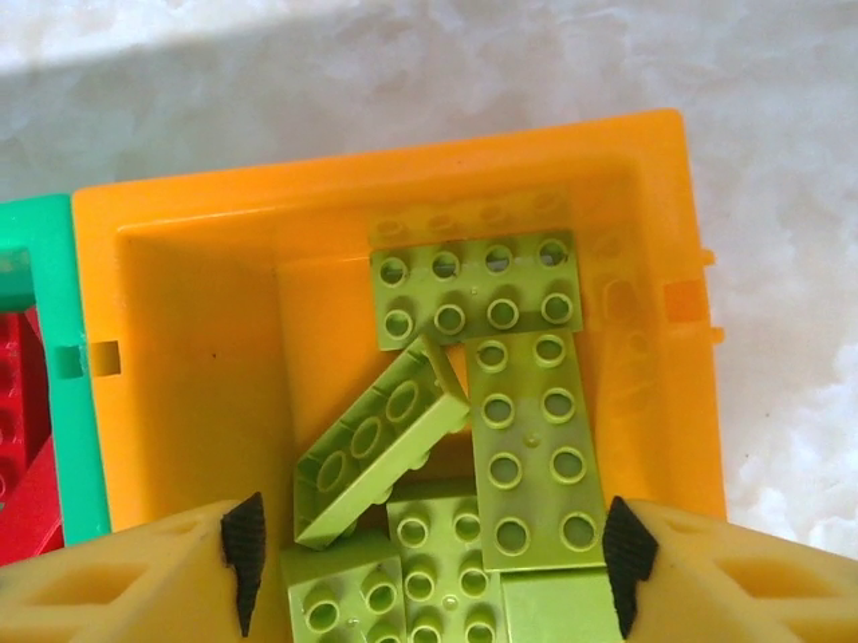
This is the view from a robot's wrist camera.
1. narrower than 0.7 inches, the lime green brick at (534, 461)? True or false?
False
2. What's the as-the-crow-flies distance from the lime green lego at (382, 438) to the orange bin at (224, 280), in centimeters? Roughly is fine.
Somewhere around 6 centimeters.
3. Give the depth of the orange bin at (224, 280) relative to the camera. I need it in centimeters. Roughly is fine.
The depth is 14 centimeters.
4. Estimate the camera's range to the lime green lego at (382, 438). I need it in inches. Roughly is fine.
6 inches, roughly.
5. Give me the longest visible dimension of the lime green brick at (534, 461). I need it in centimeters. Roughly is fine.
It's 6 centimeters long.
